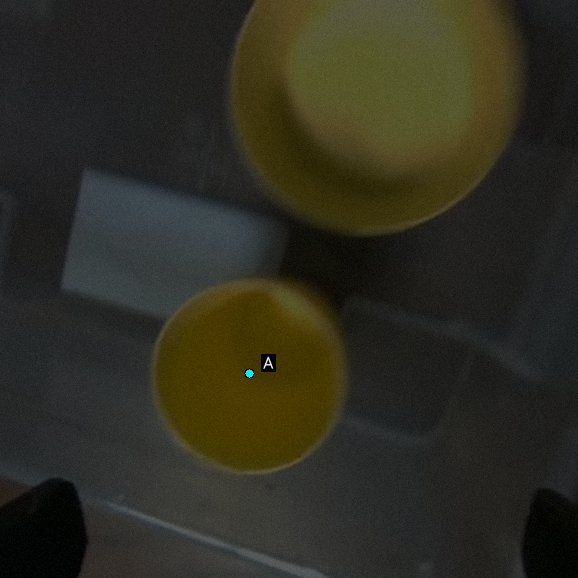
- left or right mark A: Left
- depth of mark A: 29.0 cm
